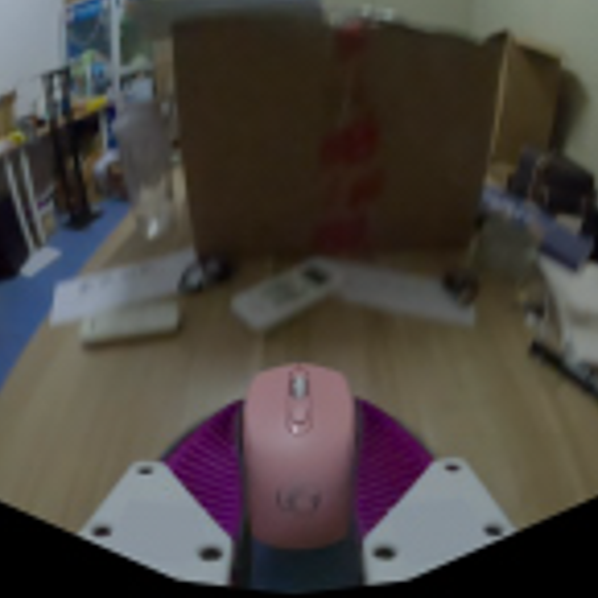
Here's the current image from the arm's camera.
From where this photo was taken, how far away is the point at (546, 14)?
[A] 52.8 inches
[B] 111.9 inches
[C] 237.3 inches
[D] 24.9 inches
A
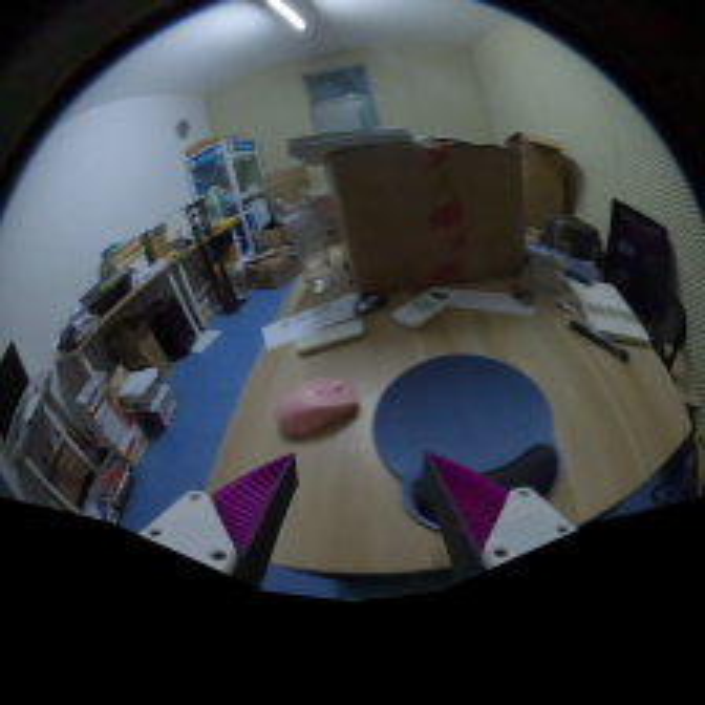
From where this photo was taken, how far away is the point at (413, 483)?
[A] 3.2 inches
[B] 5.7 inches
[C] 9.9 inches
C
